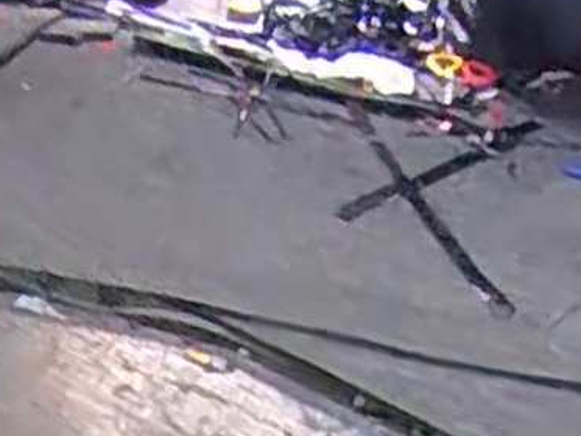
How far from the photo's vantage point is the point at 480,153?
5.240 feet

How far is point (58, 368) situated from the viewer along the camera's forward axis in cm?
100.6

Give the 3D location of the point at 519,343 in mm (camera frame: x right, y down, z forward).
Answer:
(222, 122, 1165)

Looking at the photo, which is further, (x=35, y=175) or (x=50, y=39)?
(x=50, y=39)

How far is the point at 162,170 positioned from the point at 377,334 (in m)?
0.35

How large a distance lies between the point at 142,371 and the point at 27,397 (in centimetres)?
11.0

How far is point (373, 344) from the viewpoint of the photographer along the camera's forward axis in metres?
1.09

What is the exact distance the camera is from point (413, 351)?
109.5 centimetres

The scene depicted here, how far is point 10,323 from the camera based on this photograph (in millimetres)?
1049

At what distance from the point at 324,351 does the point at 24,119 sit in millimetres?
526

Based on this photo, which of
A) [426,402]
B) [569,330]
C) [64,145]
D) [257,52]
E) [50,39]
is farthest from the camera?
[257,52]

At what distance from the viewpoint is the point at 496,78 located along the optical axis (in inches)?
71.34

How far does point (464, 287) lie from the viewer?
121.4 cm

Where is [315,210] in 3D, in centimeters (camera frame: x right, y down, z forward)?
(2.7, -0.8, 128.6)

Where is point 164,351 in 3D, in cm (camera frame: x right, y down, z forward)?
(-11.5, 12.2, 105.2)

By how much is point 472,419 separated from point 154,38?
0.83 metres

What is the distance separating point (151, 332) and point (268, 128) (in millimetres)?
459

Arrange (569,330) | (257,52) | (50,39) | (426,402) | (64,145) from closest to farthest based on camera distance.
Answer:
(426,402) < (569,330) < (64,145) < (50,39) < (257,52)

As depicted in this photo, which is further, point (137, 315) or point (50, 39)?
point (50, 39)

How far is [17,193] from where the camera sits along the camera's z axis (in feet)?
4.18

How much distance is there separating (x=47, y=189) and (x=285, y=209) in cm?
26.8

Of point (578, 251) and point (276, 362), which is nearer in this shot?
point (276, 362)

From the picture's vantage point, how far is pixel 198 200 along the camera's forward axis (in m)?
1.28
